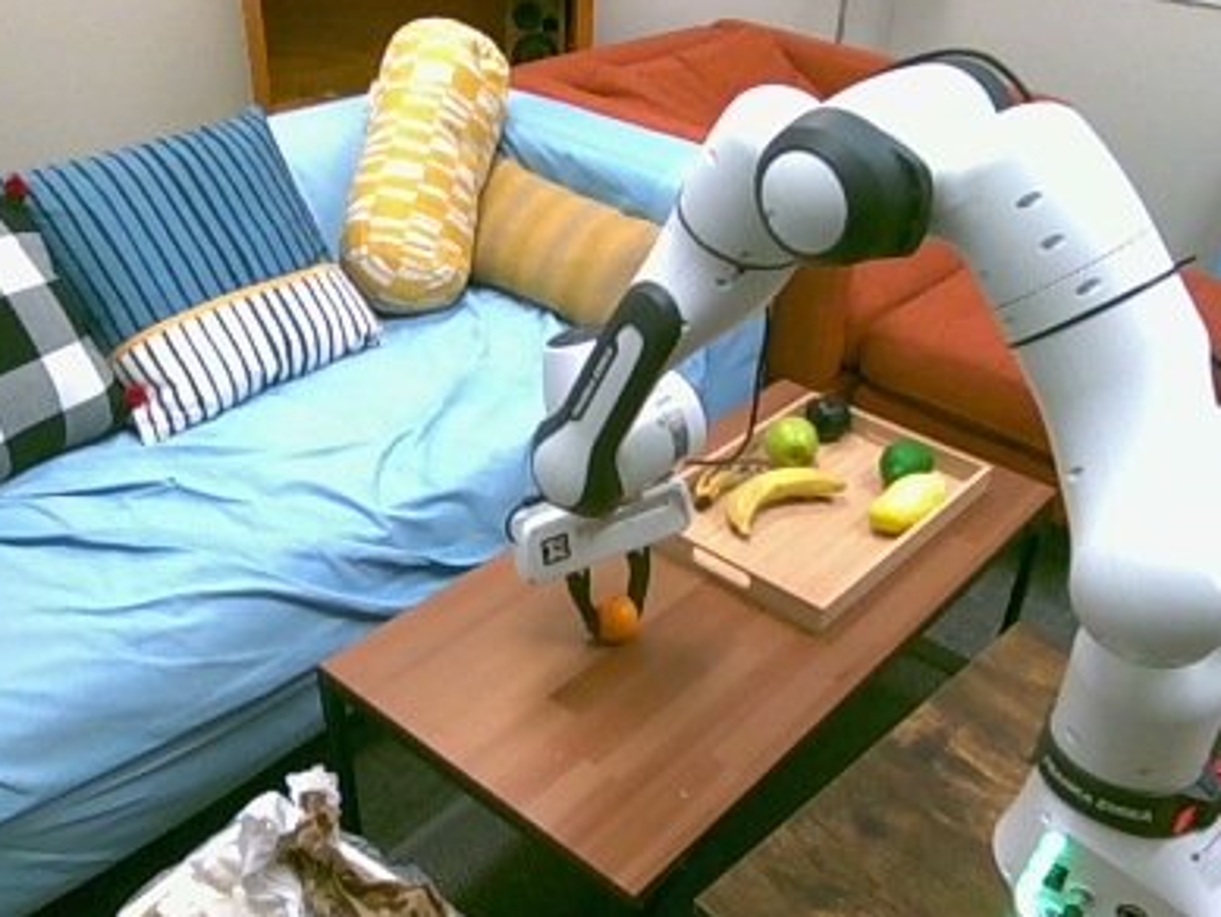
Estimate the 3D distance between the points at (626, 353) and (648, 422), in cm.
11.9
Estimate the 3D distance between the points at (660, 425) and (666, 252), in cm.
19.1
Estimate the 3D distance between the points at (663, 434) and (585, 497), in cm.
9.7
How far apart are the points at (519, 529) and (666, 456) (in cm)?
20.1
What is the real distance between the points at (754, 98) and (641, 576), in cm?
58.1
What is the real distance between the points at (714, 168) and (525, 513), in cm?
44.4
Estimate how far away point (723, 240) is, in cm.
97.4
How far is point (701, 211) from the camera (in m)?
0.974
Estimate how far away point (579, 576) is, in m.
1.328
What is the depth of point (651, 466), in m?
1.142
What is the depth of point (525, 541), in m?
1.274
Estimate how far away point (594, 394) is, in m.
1.068
